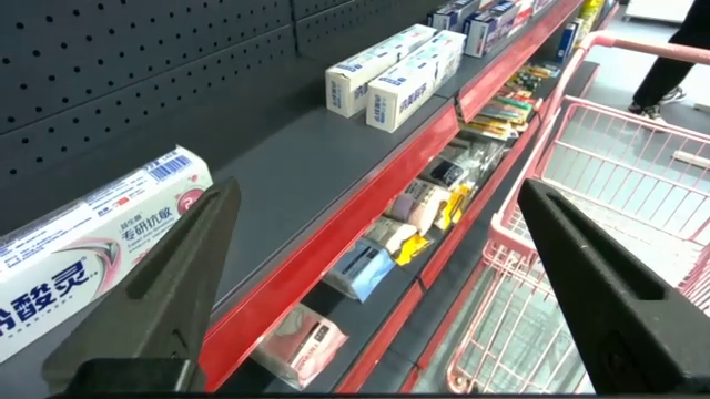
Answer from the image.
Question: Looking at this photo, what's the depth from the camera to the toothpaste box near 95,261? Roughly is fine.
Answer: The image puts the toothpaste box near 95,261 at a depth of 26 centimetres.

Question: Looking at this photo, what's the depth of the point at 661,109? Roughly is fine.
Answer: The image puts the point at 661,109 at a depth of 220 centimetres.

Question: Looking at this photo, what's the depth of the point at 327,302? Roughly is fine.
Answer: The image puts the point at 327,302 at a depth of 75 centimetres.

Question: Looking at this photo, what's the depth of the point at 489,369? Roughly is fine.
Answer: The image puts the point at 489,369 at a depth of 112 centimetres.

